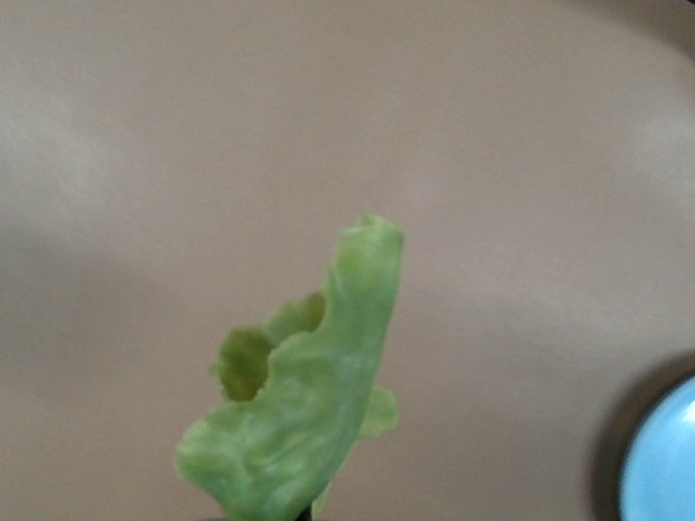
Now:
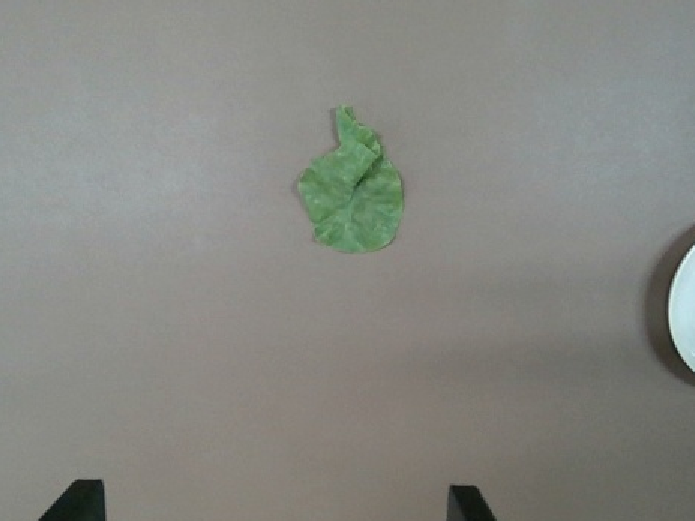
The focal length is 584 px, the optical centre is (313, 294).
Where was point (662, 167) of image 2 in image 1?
[522, 472]
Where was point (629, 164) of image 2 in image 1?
[481, 455]
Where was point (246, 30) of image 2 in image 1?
[5, 81]
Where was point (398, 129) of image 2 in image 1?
[182, 302]
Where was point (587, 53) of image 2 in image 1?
[474, 291]
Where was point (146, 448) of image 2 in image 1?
out of view
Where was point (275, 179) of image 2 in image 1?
out of view
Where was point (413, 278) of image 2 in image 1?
[138, 513]
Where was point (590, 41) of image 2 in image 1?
[483, 276]
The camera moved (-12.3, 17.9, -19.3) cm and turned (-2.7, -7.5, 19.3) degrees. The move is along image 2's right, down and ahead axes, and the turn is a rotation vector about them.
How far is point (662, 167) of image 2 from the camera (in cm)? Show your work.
In image 1: (522, 472)
Lens distortion: small
With the camera's turn undone = (522, 472) rotated by (2.7, 7.5, -19.3) degrees = (655, 357)
Disparity in y = 357 - 167 = 190 px
Pixels from centre = 357 - 294 = 63 px
Depth = (focal length * move down - pixels from centre * move ahead) / disparity = (584 * 17.9 - 63 * (-19.3)) / 190 = (10453.6 - (-1215.9)) / 190 = 11669.5 / 190 = 61.4 cm
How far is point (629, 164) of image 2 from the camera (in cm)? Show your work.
In image 1: (481, 455)
Lens distortion: small
With the camera's turn undone = (481, 455) rotated by (2.7, 7.5, -19.3) degrees = (606, 354)
Disparity in y = 354 - 164 = 190 px
Pixels from centre = 354 - 294 = 60 px
Depth = (focal length * move down - pixels from centre * move ahead) / disparity = (584 * 17.9 - 60 * (-19.3)) / 190 = (10453.6 - (-1158)) / 190 = 11611.6 / 190 = 61.1 cm
